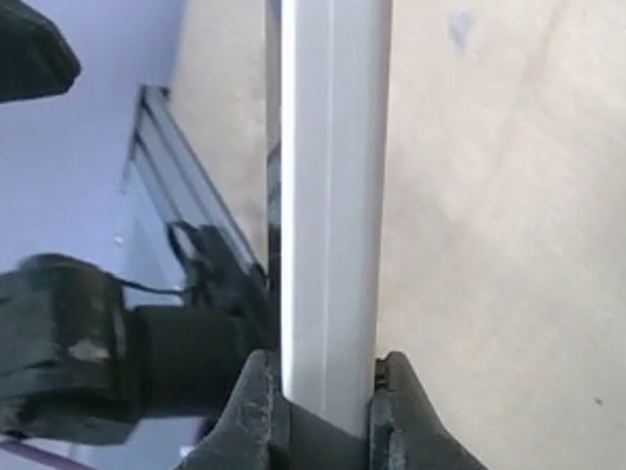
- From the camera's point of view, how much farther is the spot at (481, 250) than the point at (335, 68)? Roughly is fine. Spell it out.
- Twenty-four centimetres
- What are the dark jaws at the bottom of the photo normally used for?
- They are normally used for gripping and holding objects.
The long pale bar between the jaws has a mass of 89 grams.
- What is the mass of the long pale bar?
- The long pale bar has a mass of 89 grams.
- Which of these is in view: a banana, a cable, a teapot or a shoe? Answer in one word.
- Cable
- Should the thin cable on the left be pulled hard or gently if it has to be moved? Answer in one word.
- Gently
